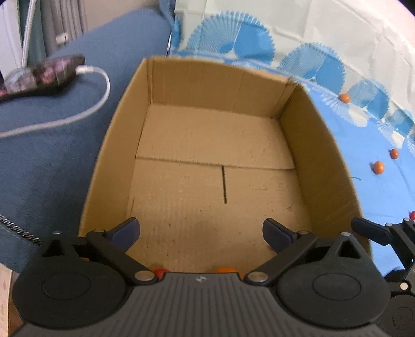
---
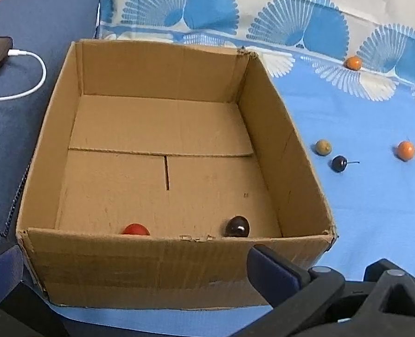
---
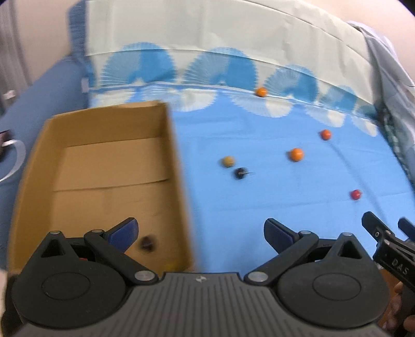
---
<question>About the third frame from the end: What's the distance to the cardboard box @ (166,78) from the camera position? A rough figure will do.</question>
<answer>295 mm</answer>
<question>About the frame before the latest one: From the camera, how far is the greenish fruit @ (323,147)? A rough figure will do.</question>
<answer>555 mm</answer>
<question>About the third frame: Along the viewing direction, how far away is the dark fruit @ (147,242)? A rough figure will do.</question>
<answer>281 mm</answer>
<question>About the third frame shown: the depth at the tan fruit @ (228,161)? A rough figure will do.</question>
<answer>442 mm</answer>
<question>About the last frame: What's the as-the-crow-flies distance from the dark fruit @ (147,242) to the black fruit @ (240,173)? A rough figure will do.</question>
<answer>249 mm</answer>
